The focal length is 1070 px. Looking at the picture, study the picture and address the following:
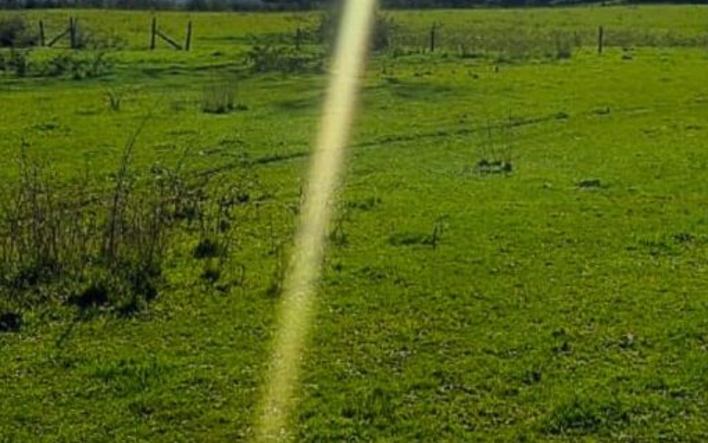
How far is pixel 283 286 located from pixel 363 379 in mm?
2745

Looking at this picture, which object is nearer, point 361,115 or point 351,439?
point 351,439

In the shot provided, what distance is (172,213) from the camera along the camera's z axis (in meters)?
13.1

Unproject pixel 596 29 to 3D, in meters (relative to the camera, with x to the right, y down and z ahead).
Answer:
(14.72, -11.65, 64.38)

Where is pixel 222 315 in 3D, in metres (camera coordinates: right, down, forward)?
(-1.26, 0.91, 10.38)

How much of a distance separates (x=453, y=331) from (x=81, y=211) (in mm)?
5001

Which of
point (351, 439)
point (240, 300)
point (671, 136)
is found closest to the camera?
point (351, 439)

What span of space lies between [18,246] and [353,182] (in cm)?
709

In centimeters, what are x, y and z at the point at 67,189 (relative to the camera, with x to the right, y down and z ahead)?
(-414, -47, 1552)

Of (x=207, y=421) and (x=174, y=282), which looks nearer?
(x=207, y=421)

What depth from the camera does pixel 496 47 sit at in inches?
1912

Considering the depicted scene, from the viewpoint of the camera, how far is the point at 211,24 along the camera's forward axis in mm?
68345

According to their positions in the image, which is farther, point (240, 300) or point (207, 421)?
point (240, 300)

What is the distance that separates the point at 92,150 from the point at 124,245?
881cm

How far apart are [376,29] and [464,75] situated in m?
8.17

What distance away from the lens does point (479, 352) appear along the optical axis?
30.6ft

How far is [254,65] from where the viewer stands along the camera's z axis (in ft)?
124

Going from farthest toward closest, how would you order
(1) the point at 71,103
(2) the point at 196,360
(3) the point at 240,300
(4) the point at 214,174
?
(1) the point at 71,103, (4) the point at 214,174, (3) the point at 240,300, (2) the point at 196,360

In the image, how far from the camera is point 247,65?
39.0 metres

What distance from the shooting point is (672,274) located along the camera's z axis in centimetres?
1172

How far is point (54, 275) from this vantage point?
440 inches

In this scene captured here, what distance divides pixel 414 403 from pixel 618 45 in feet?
155

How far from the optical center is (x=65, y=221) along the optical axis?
11.8 m
